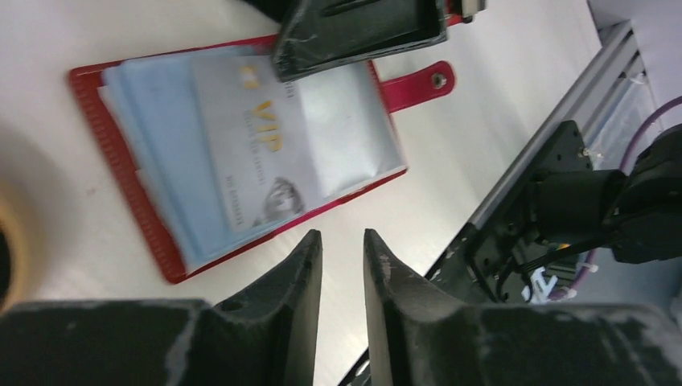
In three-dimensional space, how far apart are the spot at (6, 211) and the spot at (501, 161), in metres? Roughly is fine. 0.32 m.
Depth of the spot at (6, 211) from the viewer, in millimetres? 136 mm.
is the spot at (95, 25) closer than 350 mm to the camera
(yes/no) Yes.
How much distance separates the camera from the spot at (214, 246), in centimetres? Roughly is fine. 17 cm.
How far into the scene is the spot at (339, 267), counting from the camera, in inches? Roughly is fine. 9 in.
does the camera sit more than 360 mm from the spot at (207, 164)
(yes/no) No.
